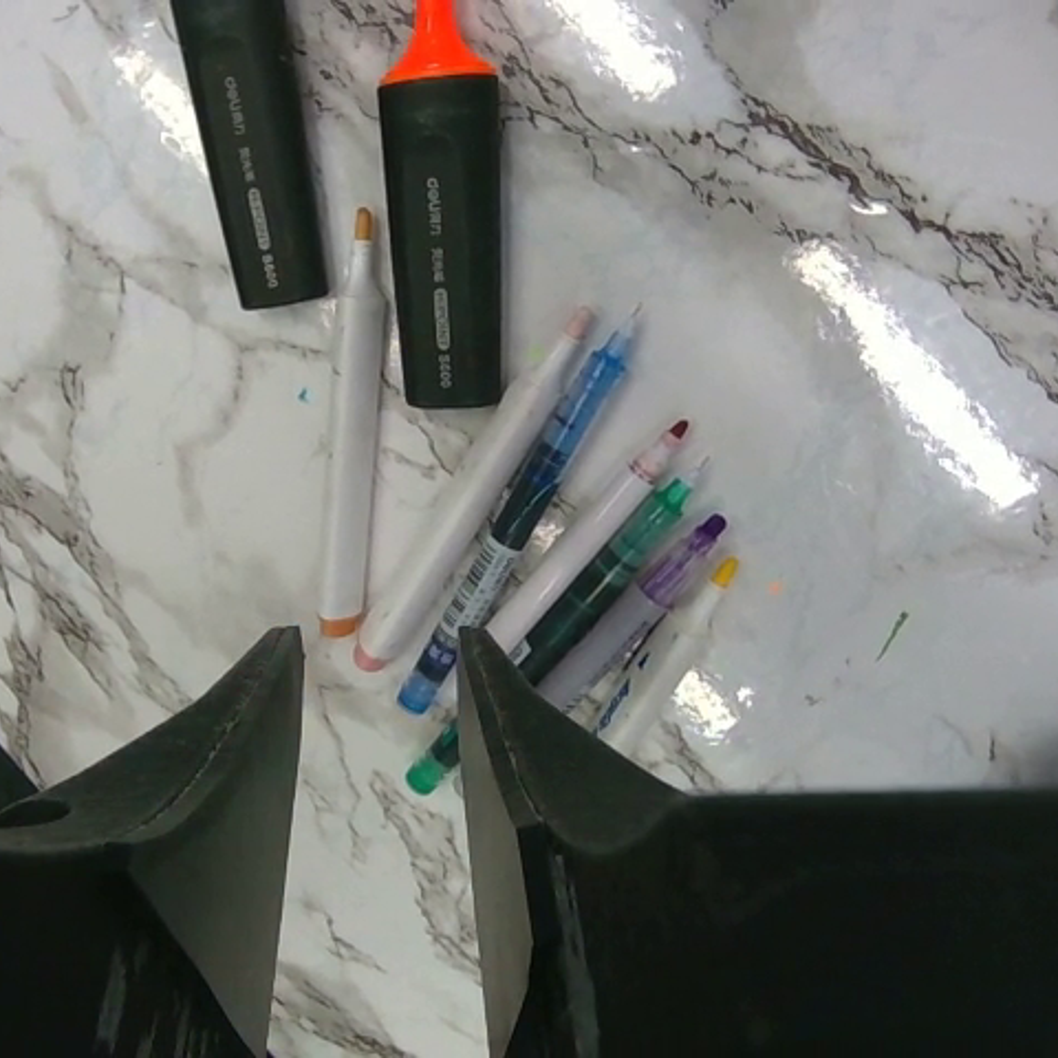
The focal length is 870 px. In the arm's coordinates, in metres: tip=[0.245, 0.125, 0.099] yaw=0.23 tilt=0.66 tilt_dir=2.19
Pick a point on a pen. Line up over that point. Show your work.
Pen: at (532, 490)
Spot straight below the gripper: (477, 533)
Offset right in the image ≈ 0.013 m
Offset up in the image ≈ 0.011 m
Image right, in the arm's axes = (cos(yaw), sin(yaw)) = (cos(0.23), sin(0.23)) = (0.974, 0.228)
Image up, in the arm's axes = (-sin(yaw), cos(yaw)) = (-0.228, 0.974)
Move = offset right × image right + offset up × image up = 0.013 × (0.974, 0.228) + 0.011 × (-0.228, 0.974) = (0.010, 0.014) m
New position = tip + move = (0.245, 0.125) + (0.010, 0.014) = (0.255, 0.139) m
Distance to move = √(0.010² + 0.014²) = 0.017 m
Lined up already (within 0.02 m)? 0.017 < 0.02, so yes
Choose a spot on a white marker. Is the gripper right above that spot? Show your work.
White marker: at (360, 309)
Spot straight below the gripper: (477, 533)
Offset right in the image ≈ -0.029 m
Offset up in the image ≈ 0.055 m
Image right, in the arm's axes = (cos(yaw), sin(yaw)) = (cos(0.23), sin(0.23)) = (0.974, 0.228)
Image up, in the arm's axes = (-sin(yaw), cos(yaw)) = (-0.228, 0.974)
Move = offset right × image right + offset up × image up = -0.029 × (0.974, 0.228) + 0.055 × (-0.228, 0.974) = (-0.041, 0.047) m
New position = tip + move = (0.245, 0.125) + (-0.041, 0.047) = (0.204, 0.172) m
Distance to move = √((-0.041)² + 0.047²) = 0.062 m
Lined up (within 0.02 m)? 0.062 ≥ 0.02, so no
